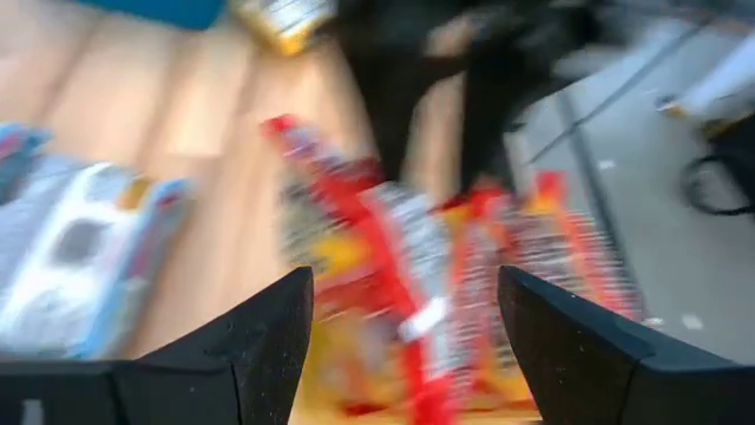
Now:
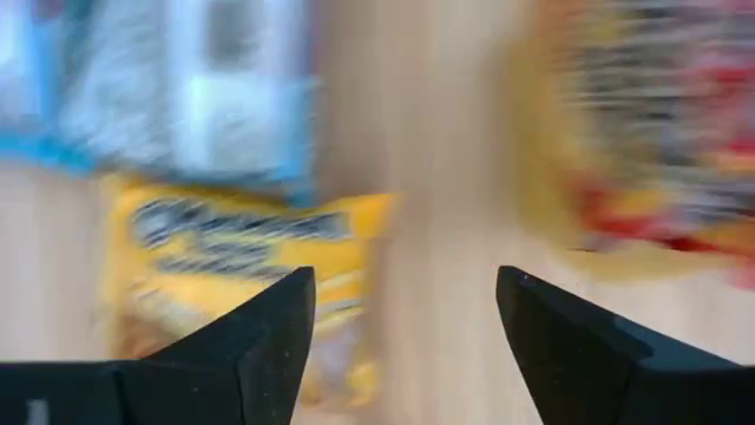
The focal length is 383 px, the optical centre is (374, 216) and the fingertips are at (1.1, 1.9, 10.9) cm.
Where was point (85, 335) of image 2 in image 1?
out of view
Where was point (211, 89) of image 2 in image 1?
[42, 278]
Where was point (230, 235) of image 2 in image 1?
out of view
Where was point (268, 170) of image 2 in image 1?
[69, 346]
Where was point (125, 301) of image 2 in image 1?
out of view
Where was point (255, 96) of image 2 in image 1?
[78, 286]
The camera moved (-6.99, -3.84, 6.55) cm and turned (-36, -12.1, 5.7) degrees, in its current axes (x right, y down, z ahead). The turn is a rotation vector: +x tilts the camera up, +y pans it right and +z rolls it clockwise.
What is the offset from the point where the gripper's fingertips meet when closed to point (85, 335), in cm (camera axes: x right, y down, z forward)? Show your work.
In image 1: out of view, so can't triangulate
Depth ≈ 21.1 cm
Right of the camera ≈ -16.1 cm
Down from the camera ≈ 6.7 cm
Offset = (right, down, depth) - fingertips = (-16.1, 6.7, 21.1) - (1.1, 1.9, 10.9) = (-17.2, 4.8, 10.2) cm
If I closed now, would that point be between the fingertips? no
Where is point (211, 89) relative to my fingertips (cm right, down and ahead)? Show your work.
In image 1: (42, 278)
Lens distortion: small
Without the rotation = (42, 278) rotated by (36, 12.1, -5.7) degrees = (142, 60)
Disparity in x = 142 - 211 = -69 px
Pixels from centre = 142 - 374 = -232 px
Depth = (focal length × move right - pixels from centre × move ahead) / disparity = (383 × (-6.99) - (-232) × 6.55) / (-69) = (-2677.17 - (-1519.6)) / (-69) = -1157.57 / (-69) = 16.8 cm
Right of the camera = (x - centre x) × depth / focal length = (211 - 374) × 16.8 / 383 = -7.1 cm
Down from the camera = (y - centre y) × depth / focal length = (89 - 216) × 16.8 / 383 = -5.6 cm
Offset = (right, down, depth) - fingertips = (-7.1, -5.6, 16.8) - (1.1, 1.9, 10.9) = (-8.2, -7.5, 5.9) cm
If I closed now, would that point be between the fingertips? no
